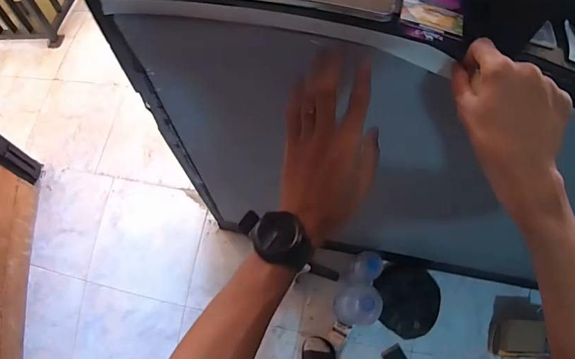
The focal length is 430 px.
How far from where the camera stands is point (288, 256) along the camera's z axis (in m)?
0.39

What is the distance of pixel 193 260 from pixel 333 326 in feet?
1.73

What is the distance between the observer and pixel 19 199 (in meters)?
1.37

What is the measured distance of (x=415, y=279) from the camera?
1.35 metres

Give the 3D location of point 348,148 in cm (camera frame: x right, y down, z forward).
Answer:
(5.7, -2.9, 40.5)

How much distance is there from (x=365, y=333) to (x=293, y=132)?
3.600 ft

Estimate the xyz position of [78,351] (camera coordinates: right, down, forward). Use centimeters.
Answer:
(-75.8, 57.5, 131.7)

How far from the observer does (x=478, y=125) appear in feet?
1.02

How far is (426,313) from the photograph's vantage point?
1299mm

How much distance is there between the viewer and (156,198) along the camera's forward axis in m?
1.53

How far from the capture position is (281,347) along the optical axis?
132.4 centimetres

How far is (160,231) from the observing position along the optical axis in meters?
1.49

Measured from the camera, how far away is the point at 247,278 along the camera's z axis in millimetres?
377

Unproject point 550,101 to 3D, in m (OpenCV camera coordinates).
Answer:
(0.201, -0.068, 0.289)
